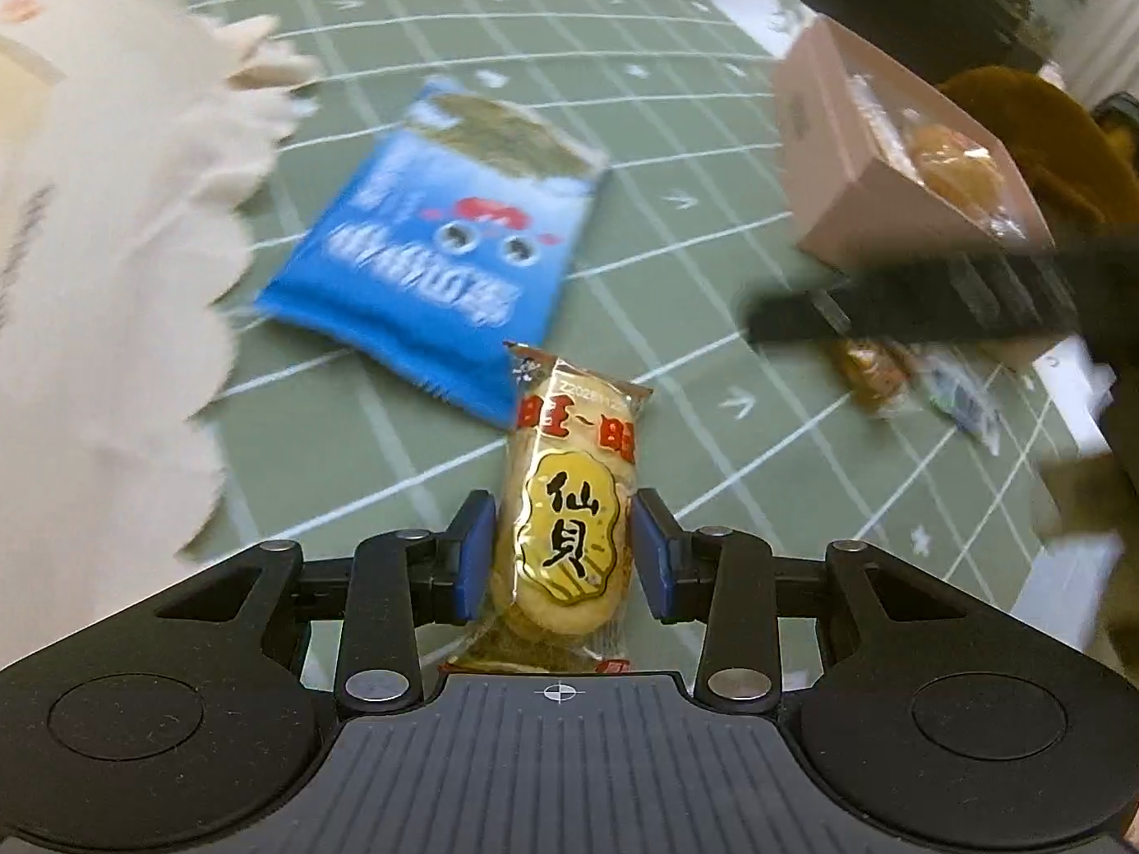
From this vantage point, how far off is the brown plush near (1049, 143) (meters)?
0.623 meters
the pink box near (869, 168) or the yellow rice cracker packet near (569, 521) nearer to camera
the yellow rice cracker packet
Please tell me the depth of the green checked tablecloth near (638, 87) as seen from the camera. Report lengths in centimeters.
33.8 centimeters
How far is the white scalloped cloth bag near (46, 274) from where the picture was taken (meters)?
0.123 meters
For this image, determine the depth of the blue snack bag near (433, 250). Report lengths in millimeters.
206 millimeters
